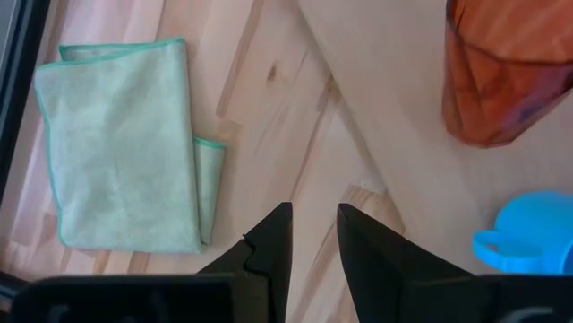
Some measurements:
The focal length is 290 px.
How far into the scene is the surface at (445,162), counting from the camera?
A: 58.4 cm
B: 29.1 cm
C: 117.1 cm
B
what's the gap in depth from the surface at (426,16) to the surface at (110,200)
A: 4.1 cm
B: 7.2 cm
B
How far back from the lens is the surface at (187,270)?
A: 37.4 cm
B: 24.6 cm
A
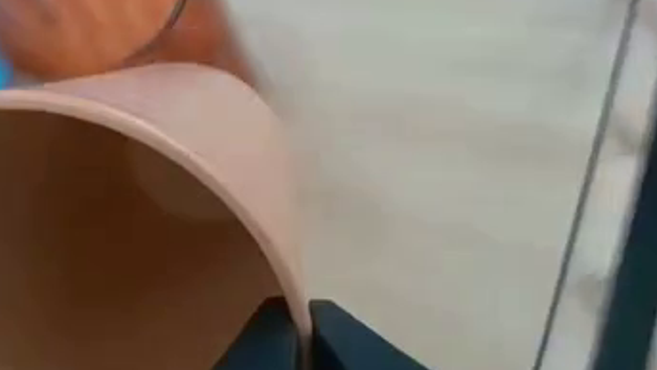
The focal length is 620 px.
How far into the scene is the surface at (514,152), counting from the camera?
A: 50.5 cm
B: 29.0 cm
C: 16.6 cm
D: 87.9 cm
B
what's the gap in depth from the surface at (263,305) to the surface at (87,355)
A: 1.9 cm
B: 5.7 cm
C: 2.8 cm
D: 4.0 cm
D
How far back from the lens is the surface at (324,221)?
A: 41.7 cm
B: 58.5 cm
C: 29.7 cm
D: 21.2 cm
C
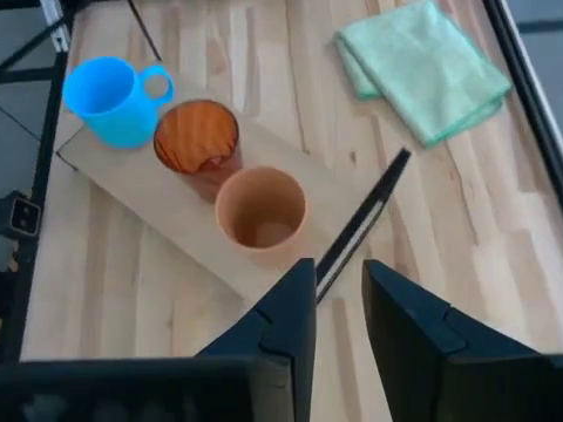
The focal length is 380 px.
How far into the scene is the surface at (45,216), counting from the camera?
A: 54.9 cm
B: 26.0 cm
A
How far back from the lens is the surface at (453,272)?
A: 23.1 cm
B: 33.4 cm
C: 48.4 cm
C
